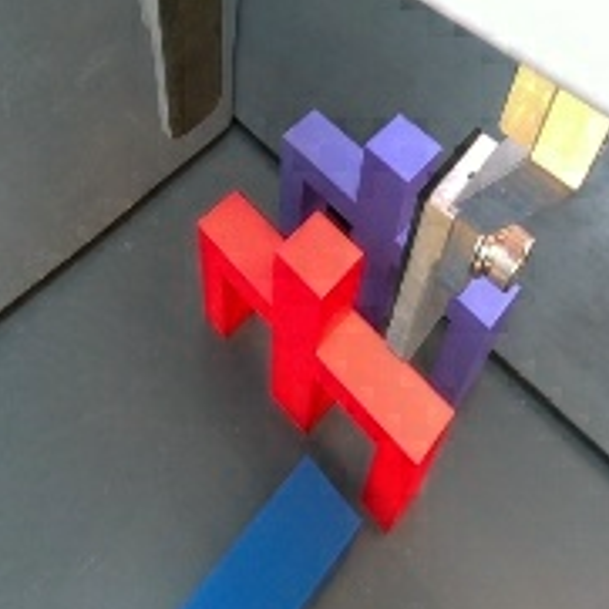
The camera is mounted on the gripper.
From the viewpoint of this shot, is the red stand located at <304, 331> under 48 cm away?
Yep
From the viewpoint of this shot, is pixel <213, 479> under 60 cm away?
Yep
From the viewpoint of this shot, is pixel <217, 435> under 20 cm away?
Nope
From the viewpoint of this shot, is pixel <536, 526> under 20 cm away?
Nope
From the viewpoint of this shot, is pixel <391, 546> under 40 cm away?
Yep
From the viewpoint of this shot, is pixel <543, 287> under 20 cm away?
Nope
